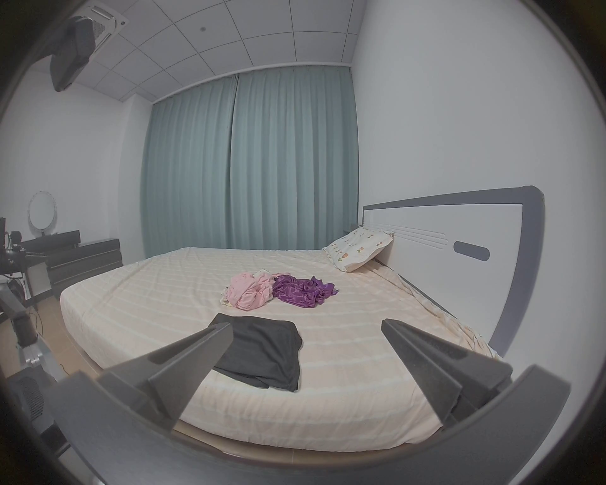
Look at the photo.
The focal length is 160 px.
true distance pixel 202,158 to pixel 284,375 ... 2.47 m.
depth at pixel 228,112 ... 1.71 m.
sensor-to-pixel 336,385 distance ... 0.28 m.
